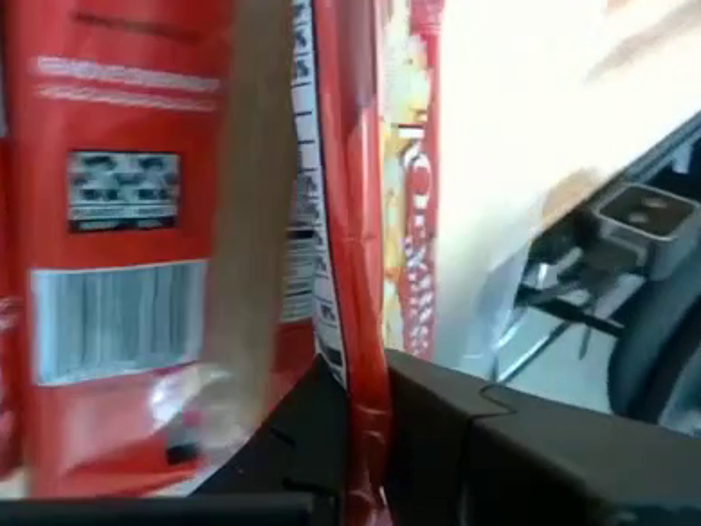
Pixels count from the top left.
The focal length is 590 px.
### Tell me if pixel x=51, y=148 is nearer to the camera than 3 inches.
No

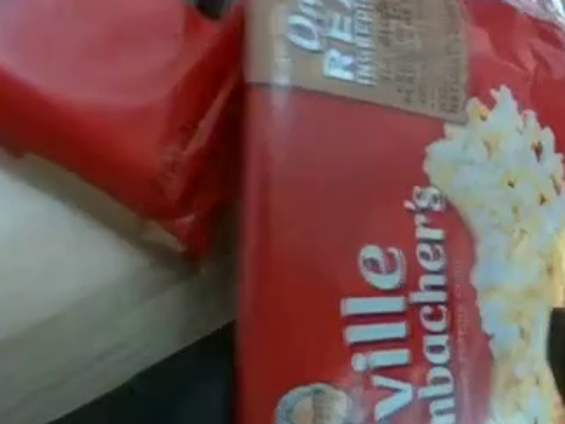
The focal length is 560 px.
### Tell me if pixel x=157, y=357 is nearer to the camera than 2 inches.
No

